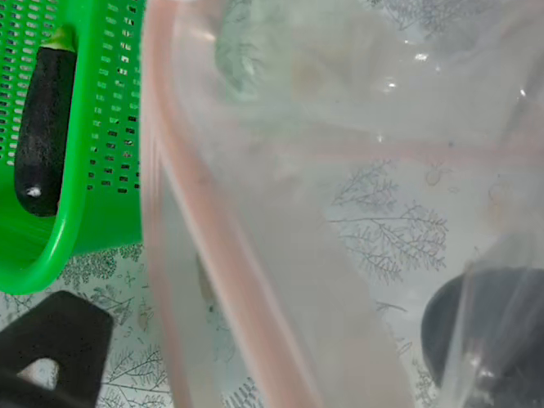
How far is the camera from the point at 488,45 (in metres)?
0.265

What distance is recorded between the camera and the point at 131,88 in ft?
1.221

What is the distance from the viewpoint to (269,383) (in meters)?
0.084

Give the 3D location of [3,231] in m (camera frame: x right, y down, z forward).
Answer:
(-0.199, 0.020, 0.491)

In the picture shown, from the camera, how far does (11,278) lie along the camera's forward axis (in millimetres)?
378

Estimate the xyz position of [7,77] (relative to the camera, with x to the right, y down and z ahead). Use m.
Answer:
(-0.223, -0.105, 0.559)

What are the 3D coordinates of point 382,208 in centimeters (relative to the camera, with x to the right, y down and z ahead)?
(6.3, 0.2, 30.0)

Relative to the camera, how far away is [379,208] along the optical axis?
0.302 meters

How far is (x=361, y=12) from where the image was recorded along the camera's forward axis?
326 millimetres

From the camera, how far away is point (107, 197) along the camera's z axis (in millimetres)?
375

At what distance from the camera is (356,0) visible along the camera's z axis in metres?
0.331

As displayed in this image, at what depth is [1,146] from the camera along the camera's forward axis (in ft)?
1.822
